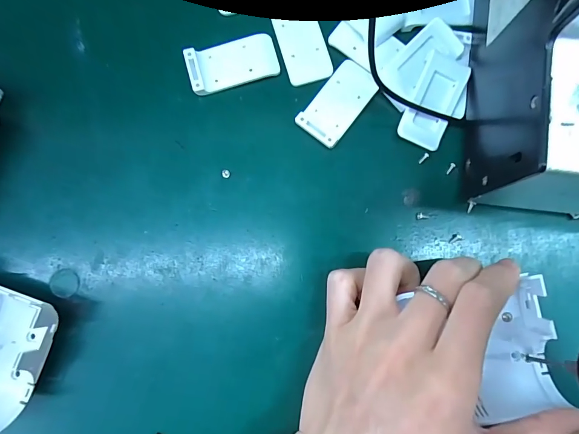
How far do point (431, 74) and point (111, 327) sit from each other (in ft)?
0.794

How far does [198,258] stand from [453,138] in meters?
0.171

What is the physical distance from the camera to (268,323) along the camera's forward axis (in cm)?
20.8

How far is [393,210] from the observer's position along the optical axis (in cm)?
21.6

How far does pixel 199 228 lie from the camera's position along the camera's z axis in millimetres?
217

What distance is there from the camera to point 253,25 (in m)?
0.230

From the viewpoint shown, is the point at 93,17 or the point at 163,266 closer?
the point at 163,266

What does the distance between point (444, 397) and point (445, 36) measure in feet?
0.654

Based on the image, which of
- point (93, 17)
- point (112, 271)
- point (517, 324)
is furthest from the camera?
point (93, 17)

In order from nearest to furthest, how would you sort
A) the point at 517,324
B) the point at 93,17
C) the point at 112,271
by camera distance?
the point at 517,324
the point at 112,271
the point at 93,17

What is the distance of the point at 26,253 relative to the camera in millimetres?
226

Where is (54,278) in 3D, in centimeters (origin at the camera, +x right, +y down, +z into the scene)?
(-13.8, 3.6, 22.0)

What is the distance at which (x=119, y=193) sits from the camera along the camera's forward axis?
0.735ft

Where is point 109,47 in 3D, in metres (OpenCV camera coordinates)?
(-0.115, -0.109, 0.237)

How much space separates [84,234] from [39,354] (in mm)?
67

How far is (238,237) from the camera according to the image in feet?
0.709

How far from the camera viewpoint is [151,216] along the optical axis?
22.0 cm

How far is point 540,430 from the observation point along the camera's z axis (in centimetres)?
16.0

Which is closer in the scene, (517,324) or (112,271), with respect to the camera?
(517,324)

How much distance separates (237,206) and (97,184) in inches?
3.43

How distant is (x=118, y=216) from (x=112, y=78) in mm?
88

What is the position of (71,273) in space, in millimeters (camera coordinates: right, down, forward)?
(-128, 33, 219)
